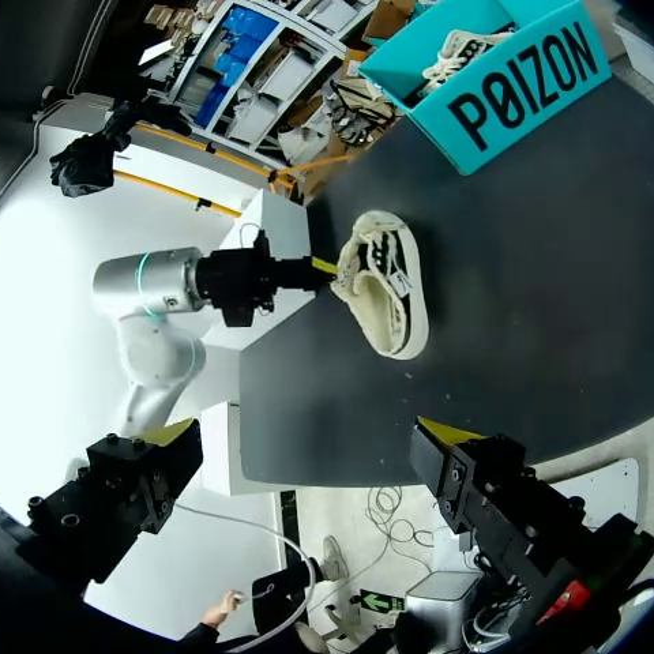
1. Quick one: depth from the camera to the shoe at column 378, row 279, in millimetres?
Estimated at 375 millimetres.
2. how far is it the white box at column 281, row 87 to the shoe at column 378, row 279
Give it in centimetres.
Just about 208 centimetres.
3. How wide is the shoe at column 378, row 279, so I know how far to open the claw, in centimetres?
Around 12 centimetres across.
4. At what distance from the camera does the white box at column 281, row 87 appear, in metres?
I'd say 1.58 metres.
